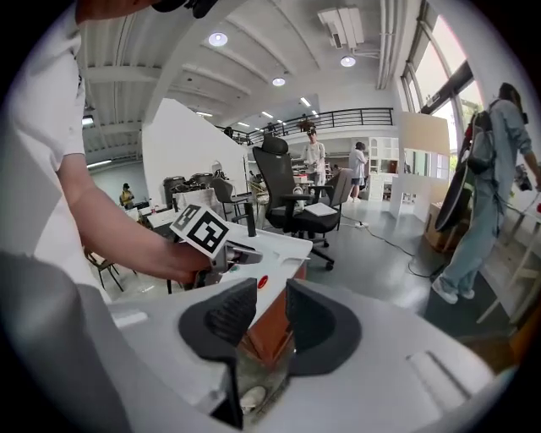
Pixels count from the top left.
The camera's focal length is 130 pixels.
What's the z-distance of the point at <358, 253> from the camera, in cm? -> 118.2 cm.
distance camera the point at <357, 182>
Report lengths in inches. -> 121.4 in.
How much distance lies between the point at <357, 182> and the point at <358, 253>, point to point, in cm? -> 271.9 cm.
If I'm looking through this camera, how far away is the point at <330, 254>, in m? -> 1.217 m.
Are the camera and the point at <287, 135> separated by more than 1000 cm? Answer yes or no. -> No.
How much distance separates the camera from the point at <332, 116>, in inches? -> 178.3 in.
